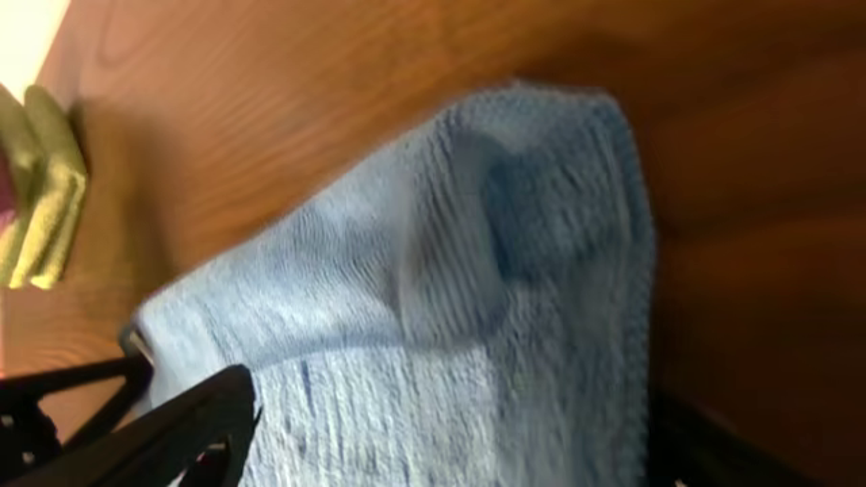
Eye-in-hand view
To point right at the blue cloth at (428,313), the image-frame shift for the gripper is up.
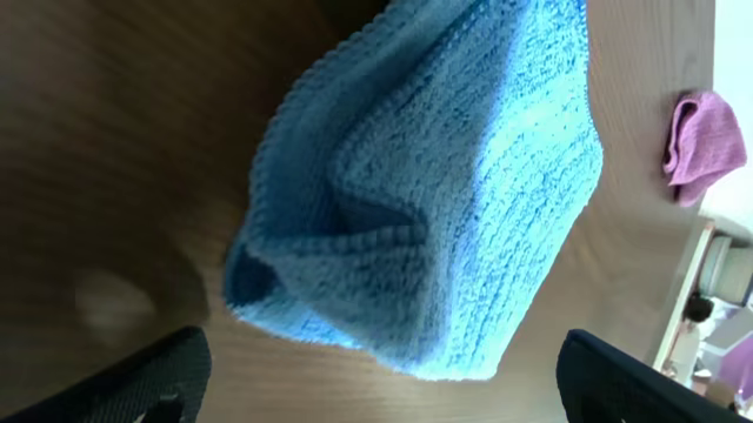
To point right at the blue cloth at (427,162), the image-frame shift for the gripper is up.
